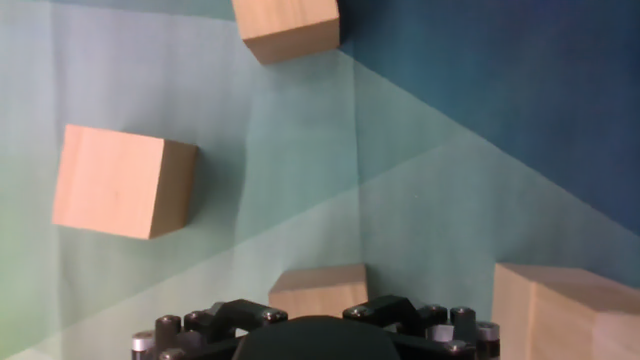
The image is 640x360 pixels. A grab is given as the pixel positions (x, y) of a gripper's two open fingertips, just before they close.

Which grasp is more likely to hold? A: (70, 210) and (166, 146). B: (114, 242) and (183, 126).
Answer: B

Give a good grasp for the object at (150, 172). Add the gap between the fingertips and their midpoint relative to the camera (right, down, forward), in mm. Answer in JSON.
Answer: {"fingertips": [[128, 112], [137, 250]], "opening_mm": 89, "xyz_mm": [-123, 3, 293]}

